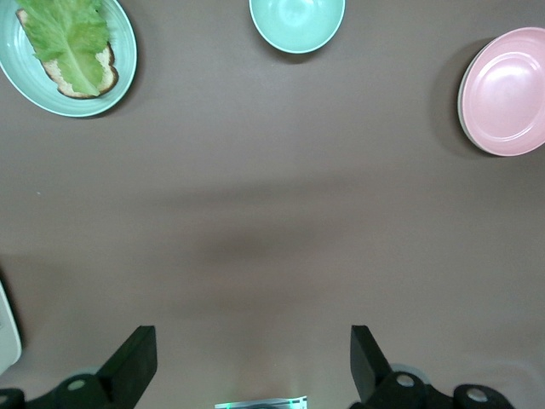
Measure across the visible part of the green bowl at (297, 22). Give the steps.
Real span ≈ 11.9 cm
Edge pixels: (255, 27), (338, 27)
Span in the image = 338 - 255 = 83 px
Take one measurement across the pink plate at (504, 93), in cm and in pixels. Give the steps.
Real span ≈ 19.0 cm
Edge pixels: (501, 36), (501, 155)
Span in the image = 155 - 36 = 119 px
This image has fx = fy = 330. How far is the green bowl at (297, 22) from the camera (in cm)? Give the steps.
Depth = focal length * real span / span in the image = 330 * 11.9 / 83 = 47.3 cm
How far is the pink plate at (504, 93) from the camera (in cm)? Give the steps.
Depth = focal length * real span / span in the image = 330 * 19.0 / 119 = 52.7 cm
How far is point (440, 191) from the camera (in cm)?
59.8
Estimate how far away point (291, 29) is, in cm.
50.1
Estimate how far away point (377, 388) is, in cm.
10.4
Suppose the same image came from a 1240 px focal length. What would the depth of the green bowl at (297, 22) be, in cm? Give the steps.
Depth = focal length * real span / span in the image = 1240 * 11.9 / 83 = 177.8 cm
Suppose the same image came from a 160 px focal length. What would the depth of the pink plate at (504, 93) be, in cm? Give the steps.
Depth = focal length * real span / span in the image = 160 * 19.0 / 119 = 25.5 cm
